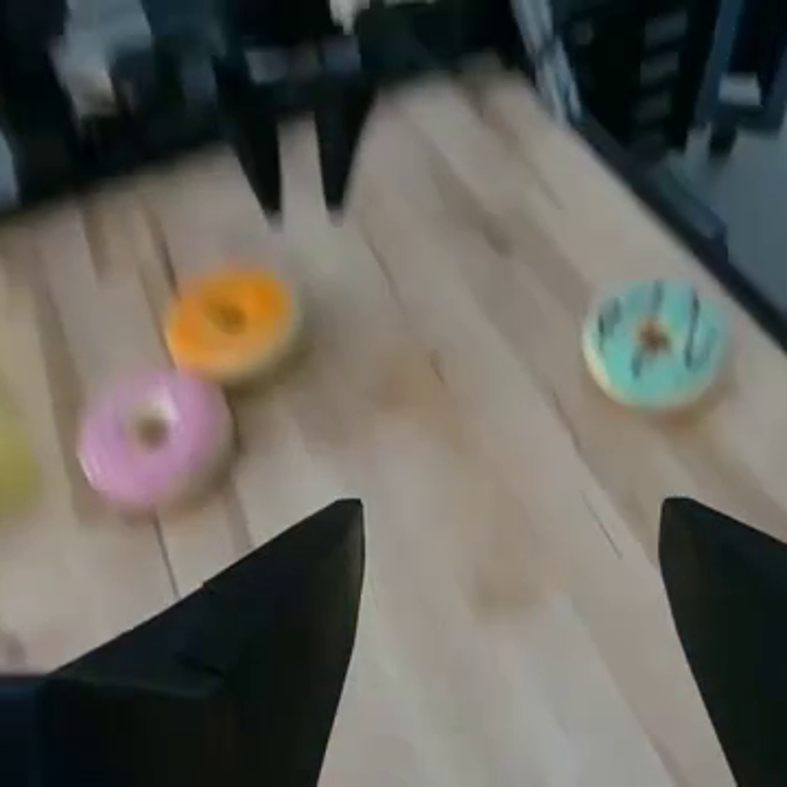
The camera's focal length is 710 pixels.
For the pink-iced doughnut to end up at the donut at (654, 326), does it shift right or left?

right

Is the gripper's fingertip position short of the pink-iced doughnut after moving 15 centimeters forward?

yes

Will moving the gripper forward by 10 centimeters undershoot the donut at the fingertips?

yes

